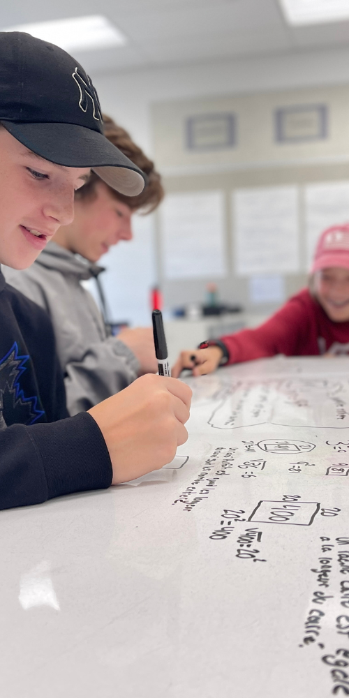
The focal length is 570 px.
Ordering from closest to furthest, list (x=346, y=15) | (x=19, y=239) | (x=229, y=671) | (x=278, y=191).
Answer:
1. (x=229, y=671)
2. (x=19, y=239)
3. (x=346, y=15)
4. (x=278, y=191)

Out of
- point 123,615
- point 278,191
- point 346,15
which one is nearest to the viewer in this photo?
point 123,615

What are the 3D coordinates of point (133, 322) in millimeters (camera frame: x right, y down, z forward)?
(-261, -168, 3656)

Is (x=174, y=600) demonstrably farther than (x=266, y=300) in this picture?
No

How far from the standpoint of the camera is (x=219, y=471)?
1.88 ft

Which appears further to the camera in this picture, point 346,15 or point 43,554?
point 346,15

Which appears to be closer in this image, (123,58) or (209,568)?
(209,568)

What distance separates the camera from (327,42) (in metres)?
3.08

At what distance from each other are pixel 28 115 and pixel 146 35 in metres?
2.74

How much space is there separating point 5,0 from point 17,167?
2389mm

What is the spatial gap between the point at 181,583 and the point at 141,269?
3.33m

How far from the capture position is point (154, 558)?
0.40m

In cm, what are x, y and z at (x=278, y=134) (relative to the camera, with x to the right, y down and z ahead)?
(60, -124, 331)

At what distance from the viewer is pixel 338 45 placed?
10.3 feet

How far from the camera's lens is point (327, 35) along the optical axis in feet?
9.82

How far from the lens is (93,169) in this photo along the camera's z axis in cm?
80

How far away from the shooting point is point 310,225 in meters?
3.36

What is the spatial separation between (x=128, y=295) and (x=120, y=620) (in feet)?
11.0

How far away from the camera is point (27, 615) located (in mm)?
335

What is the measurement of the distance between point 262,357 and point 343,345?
0.32m

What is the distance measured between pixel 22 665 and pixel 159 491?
0.25 metres

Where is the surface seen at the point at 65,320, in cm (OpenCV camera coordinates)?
(-21, -5, 108)

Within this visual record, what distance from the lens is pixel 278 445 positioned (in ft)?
2.15
